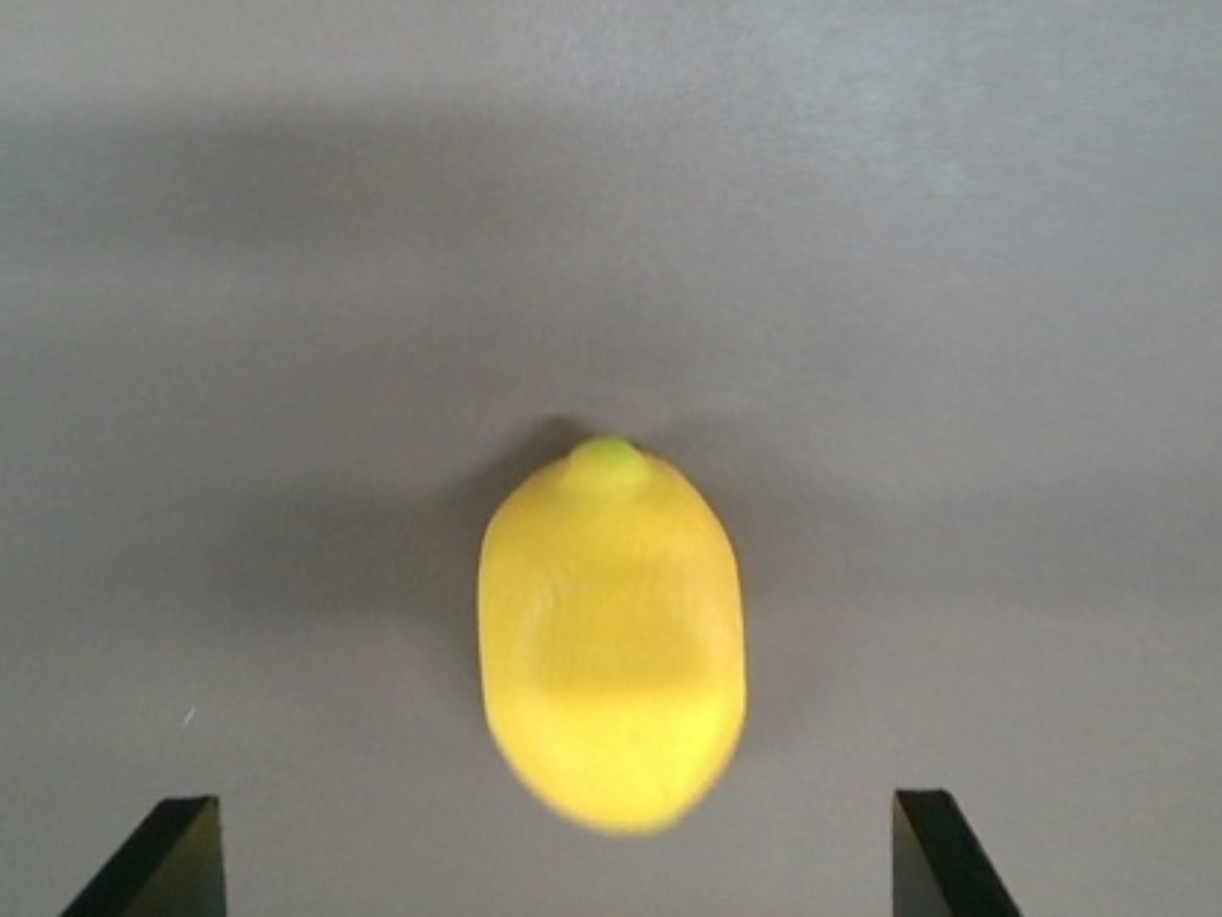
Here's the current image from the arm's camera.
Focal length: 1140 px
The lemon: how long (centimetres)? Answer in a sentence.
It comes to about 8.5 cm.
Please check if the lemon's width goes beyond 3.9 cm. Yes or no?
yes
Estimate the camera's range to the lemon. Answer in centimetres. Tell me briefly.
Roughly 23.1 cm.
